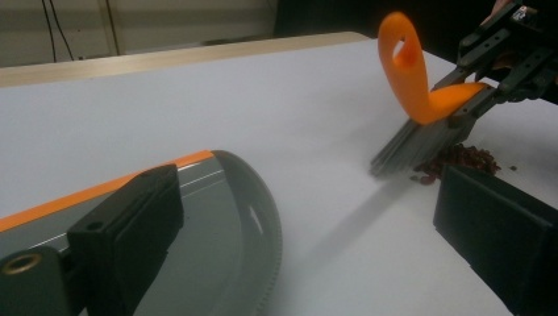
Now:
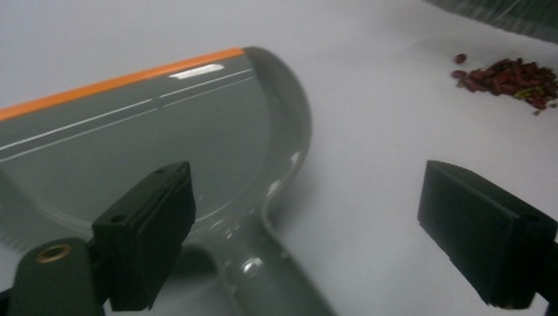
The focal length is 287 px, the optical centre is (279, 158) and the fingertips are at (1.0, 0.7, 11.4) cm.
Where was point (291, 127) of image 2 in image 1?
[262, 229]
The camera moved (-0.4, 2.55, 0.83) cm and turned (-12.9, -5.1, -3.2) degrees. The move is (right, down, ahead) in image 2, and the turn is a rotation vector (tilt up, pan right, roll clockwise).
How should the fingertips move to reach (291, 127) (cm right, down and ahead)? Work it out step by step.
Match in image 1: (262, 229)
Lens distortion: small
With the camera's turn undone = (262, 229) rotated by (12.9, 5.1, 3.2) degrees = (286, 163)
Shift in y = 163 - 127 = 36 px
Pixels from centre = 163 - 158 = 5 px
Depth = (focal length × move down - pixels from centre × move ahead) / shift = (287 × 2.55 - 5 × 0.83) / 36 = (731.85 - 4.15) / 36 = 727.7 / 36 = 20.2 cm
Right of the camera = (x - centre x) × depth / focal length = (291 - 279) × 20.2 / 287 = 0.8 cm
Down from the camera = (y - centre y) × depth / focal length = (127 - 158) × 20.2 / 287 = -2.2 cm
From the fingertips = (right, down, depth) - fingertips = (0.8, -2.2, 20.2) - (1.0, 0.7, 11.4) = (-0.2, -2.9, 8.8) cm
If I closed now, would that point be between the fingertips? no
